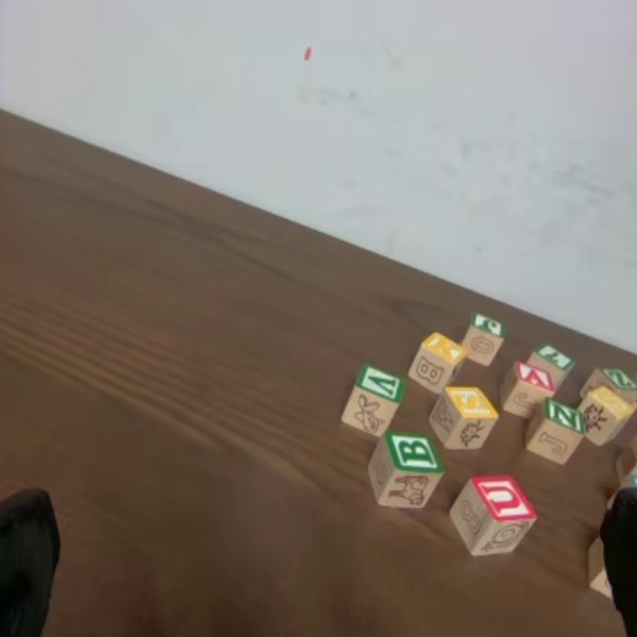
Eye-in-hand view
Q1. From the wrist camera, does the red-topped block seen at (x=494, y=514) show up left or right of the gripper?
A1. right

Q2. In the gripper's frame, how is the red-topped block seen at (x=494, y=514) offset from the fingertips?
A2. right by 9.0 cm, down by 15.3 cm and forward by 15.7 cm

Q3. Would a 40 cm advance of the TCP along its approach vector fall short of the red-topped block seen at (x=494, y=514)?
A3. no

